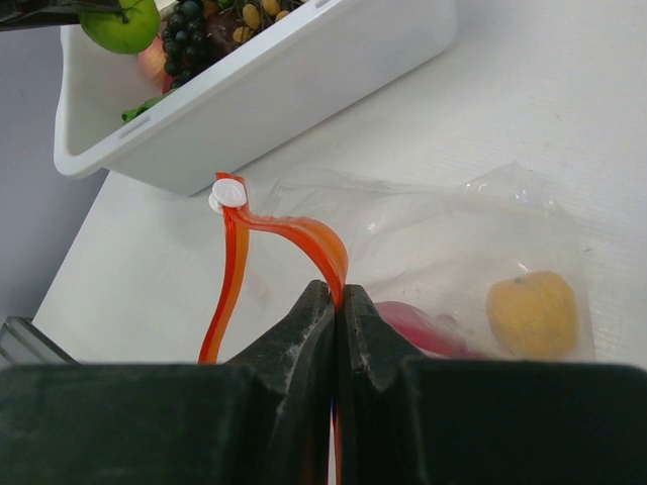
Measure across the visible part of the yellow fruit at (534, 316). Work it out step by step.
Actual size ≈ 6.2 cm
Endpoints: (489, 323), (576, 310)
Size in pixels = √((576 - 489)² + (323 - 310)²) = 88 px
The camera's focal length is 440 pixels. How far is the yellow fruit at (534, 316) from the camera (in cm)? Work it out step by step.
Distance = focal length · actual size / size in pixels = 440 · 6.2 / 88 = 31.0 cm
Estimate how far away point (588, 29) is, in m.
0.381
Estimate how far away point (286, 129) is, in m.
0.463
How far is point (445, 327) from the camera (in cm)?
35.6
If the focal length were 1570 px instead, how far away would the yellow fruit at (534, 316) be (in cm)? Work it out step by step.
Distance = focal length · actual size / size in pixels = 1570 · 6.2 / 88 = 110.6 cm
